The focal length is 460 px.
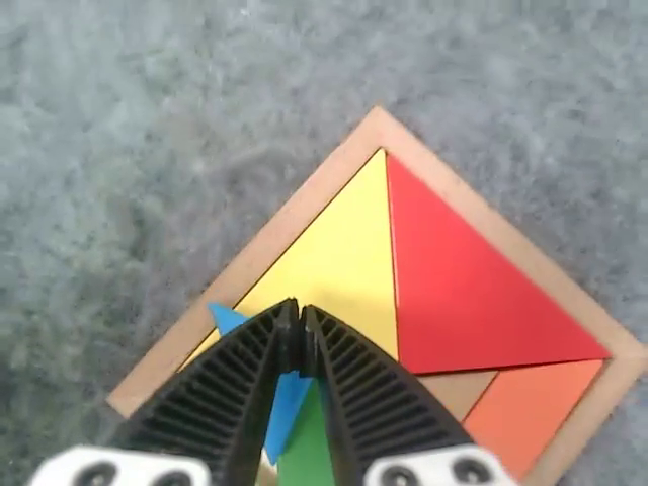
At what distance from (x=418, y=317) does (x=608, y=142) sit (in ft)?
0.31

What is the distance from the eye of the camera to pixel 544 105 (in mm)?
161

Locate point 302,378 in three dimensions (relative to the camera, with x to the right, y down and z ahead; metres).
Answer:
(-0.005, 0.040, 0.130)

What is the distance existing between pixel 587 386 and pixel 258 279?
11.0cm

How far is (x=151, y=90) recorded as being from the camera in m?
0.15

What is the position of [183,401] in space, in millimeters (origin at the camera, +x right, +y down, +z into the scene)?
(-26, 32, 89)

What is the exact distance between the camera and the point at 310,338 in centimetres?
11.5

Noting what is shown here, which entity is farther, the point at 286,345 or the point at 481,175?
the point at 481,175

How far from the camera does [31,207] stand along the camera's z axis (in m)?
0.14

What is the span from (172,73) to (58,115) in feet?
0.13

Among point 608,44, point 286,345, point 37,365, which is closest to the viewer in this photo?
point 286,345

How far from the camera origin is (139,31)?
0.497ft

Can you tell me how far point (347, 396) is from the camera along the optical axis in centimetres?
9.3

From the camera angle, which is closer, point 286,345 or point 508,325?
point 286,345

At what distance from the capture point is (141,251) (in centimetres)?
14.6

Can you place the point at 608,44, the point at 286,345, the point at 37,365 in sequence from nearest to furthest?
the point at 286,345
the point at 37,365
the point at 608,44

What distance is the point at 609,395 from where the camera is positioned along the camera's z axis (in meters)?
0.15

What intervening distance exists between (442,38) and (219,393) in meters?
0.14

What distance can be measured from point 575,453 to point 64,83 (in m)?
0.20

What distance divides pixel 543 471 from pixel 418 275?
0.07 metres

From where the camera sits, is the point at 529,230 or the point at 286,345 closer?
the point at 286,345

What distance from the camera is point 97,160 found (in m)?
0.15

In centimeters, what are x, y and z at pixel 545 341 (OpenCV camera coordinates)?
(7.2, 3.3, 14.6)
